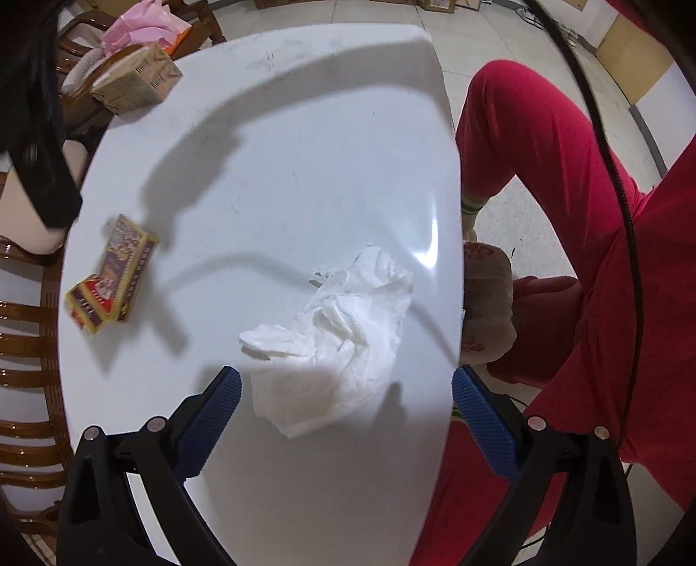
Compare the depth of the spot at pixel (508,451) and the spot at pixel (302,282). Which is farther?
[1] the spot at pixel (508,451) [2] the spot at pixel (302,282)
[2]
How far is the spot at pixel (181,387) from me, looking through this camera?
[1] 84 mm [2] 179 mm
[2]
From where this photo was taken, how far away is the spot at pixel (267,470)?
[1] 31 mm [2] 168 mm [3] 54 mm [4] 95 mm
[2]
Tell me the distance from the viewpoint to the spot at pixel (295,302).
[1] 179 mm [2] 350 mm
[1]
